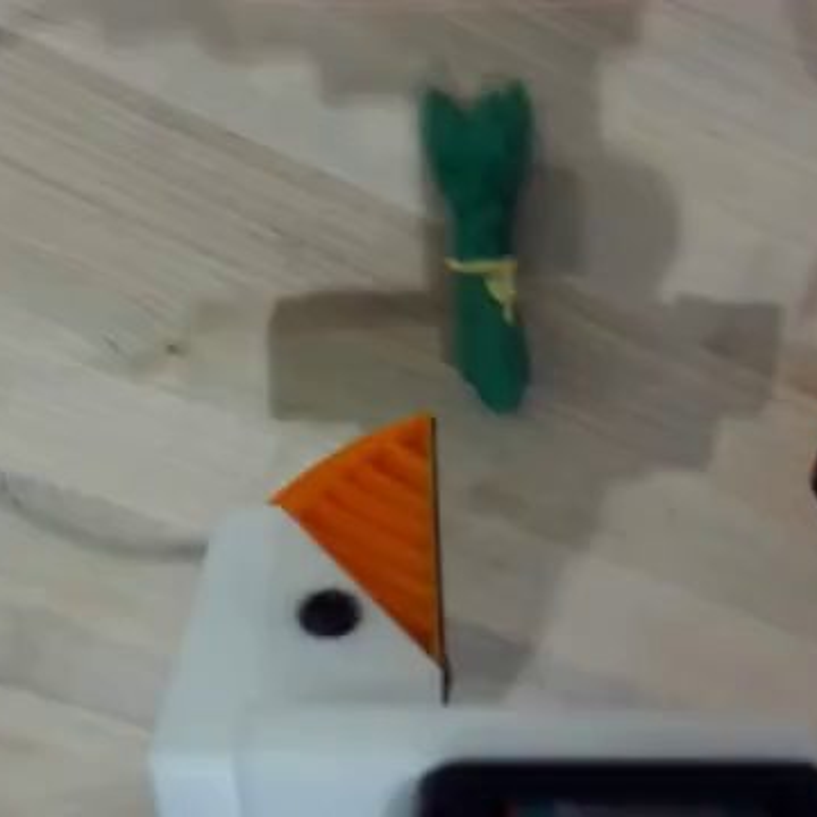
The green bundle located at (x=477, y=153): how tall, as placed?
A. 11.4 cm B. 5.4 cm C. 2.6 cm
C
